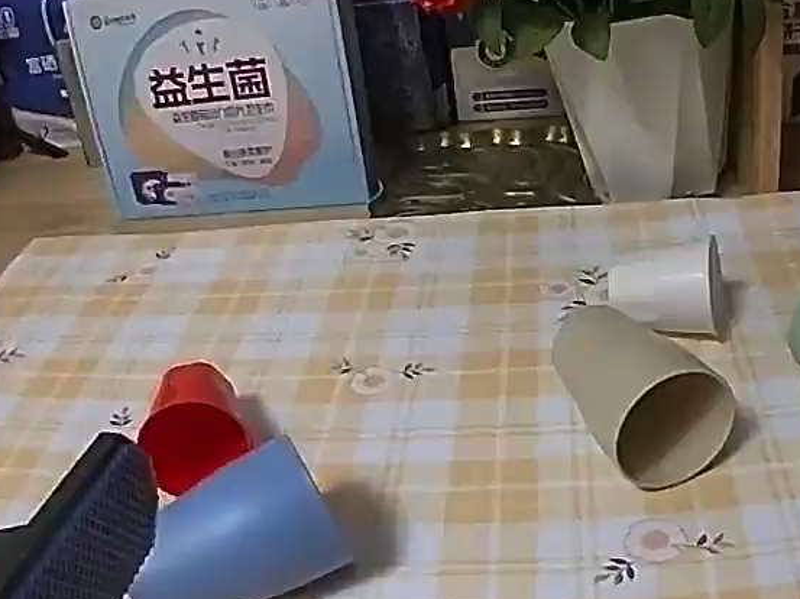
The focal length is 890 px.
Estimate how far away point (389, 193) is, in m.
0.858
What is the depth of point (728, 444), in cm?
47.4
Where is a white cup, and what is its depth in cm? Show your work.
Position in the image: (671, 291)
Edge pixels: (608, 287), (724, 287)
Size in pixels = 724 − 608 = 116 px
Actual size ≈ 7.4 cm
Distance = focal length × actual size ÷ size in pixels = 890 × 7.4 ÷ 116 = 56.8 cm
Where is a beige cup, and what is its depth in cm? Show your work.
Position in the image: (615, 389)
Edge pixels: (593, 435), (681, 347)
Size in pixels = √((681 − 593)² + (435 − 347)²) = 124 px
Actual size ≈ 6.3 cm
Distance = focal length × actual size ÷ size in pixels = 890 × 6.3 ÷ 124 = 45.2 cm
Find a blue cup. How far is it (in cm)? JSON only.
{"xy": [253, 533], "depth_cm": 36.8}
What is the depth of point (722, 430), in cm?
45.4
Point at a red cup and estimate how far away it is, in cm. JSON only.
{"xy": [190, 434], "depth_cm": 47.7}
